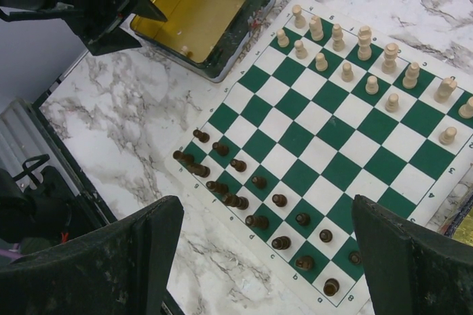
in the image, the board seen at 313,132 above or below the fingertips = above
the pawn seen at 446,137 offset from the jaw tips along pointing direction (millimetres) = 150
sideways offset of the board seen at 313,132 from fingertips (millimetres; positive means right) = +55
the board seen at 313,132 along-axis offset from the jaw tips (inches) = 7.9
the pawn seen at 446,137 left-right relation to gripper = right
